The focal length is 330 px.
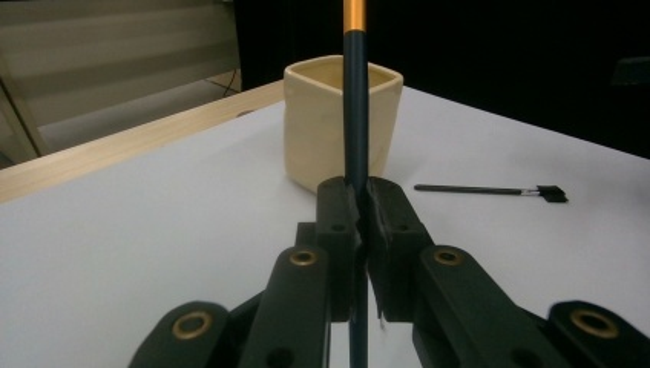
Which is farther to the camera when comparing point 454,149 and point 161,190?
point 454,149

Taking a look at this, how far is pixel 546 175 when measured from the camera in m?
0.38

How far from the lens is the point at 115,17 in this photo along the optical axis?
123.1cm

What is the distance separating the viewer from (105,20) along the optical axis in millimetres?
1210

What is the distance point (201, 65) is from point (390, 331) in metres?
1.65

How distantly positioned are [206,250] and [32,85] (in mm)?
1313

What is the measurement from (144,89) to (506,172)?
1.48 metres

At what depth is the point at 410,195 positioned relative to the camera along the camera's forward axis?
33.3 cm

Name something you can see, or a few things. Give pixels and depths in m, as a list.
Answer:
- brush shaft [353, 115]: 0.089 m
- cup [322, 129]: 0.268 m

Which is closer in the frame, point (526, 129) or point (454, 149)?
point (454, 149)

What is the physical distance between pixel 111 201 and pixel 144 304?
0.12 metres

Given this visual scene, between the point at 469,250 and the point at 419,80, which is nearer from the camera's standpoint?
the point at 469,250

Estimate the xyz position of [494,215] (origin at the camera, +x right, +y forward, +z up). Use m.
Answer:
(0.162, 0.318, -0.029)

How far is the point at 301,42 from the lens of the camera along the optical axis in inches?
51.41

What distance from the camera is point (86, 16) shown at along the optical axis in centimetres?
116.3

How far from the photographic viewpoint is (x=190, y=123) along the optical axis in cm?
45.9

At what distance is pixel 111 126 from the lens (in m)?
1.38

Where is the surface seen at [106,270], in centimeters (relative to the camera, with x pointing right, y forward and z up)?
(-15.5, 23.4, -6.1)
